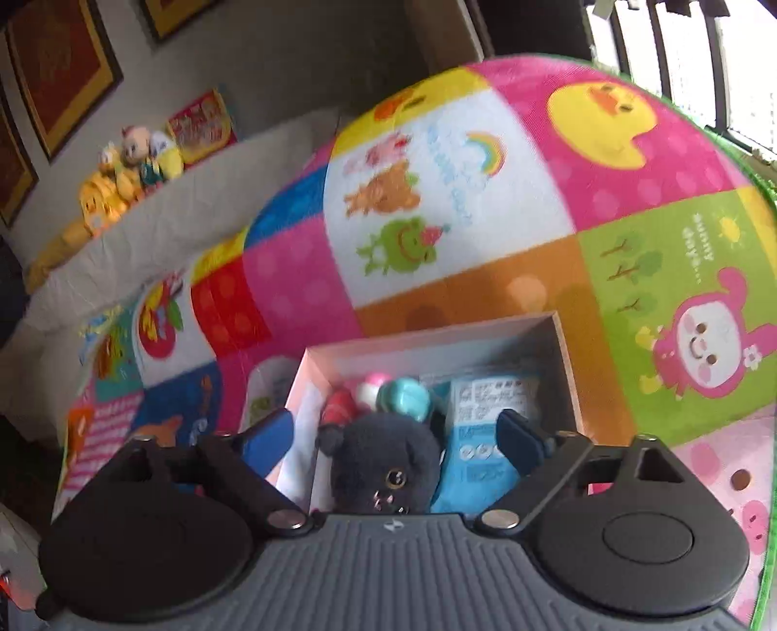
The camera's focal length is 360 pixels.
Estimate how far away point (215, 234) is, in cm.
97.4
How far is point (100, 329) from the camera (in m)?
1.034
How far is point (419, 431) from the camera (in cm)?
20.2
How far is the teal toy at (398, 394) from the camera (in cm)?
25.3
